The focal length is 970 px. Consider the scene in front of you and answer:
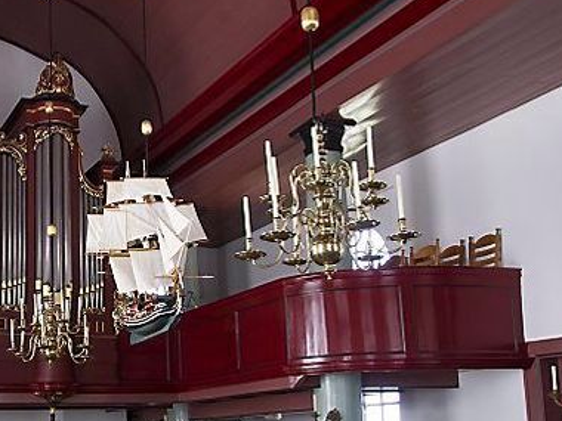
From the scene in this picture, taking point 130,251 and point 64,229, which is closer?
point 130,251

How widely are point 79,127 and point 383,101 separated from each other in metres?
6.50

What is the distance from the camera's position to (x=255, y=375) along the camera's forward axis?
36.7ft

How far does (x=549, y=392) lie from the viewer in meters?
10.1

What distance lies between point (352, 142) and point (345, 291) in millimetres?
2405

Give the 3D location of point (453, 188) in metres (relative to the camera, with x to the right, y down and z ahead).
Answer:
(1.92, -0.24, 11.63)

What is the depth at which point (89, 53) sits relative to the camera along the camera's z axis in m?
15.8

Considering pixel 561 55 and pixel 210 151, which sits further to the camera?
pixel 210 151

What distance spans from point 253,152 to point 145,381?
3674mm

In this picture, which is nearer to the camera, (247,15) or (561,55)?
(561,55)

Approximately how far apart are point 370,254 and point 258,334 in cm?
170

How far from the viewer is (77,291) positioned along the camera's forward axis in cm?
1324

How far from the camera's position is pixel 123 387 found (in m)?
13.2

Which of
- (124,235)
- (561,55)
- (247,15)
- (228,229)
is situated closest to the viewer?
(124,235)

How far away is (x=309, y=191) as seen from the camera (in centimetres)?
555

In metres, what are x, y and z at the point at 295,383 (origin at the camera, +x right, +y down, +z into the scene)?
(0.14, 1.85, 10.41)

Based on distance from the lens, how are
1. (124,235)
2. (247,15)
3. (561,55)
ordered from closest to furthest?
(124,235) < (561,55) < (247,15)

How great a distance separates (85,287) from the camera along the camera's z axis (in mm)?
13297

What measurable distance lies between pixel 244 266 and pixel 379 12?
687cm

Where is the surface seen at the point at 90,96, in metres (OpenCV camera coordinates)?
(-3.29, -1.98, 16.61)

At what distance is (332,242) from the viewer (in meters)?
5.49

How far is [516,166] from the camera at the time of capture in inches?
422

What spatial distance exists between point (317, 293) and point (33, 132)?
571 cm
